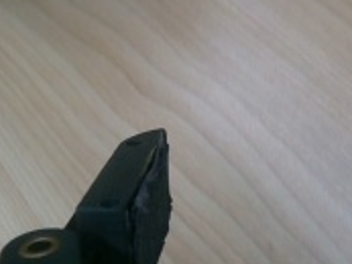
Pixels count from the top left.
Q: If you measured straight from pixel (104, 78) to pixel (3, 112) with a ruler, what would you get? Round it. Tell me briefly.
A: My estimate is 5 cm.
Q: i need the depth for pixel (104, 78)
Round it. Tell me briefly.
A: It's about 22 cm away.
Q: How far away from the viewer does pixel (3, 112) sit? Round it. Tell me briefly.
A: Around 22 cm.
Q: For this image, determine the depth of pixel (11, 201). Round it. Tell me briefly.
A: Somewhere near 20 cm.
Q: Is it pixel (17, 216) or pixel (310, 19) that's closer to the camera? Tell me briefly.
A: Going with pixel (17, 216).
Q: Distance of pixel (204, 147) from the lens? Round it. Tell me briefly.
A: About 20 cm.
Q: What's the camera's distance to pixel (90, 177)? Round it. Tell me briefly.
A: I'd say 20 cm.
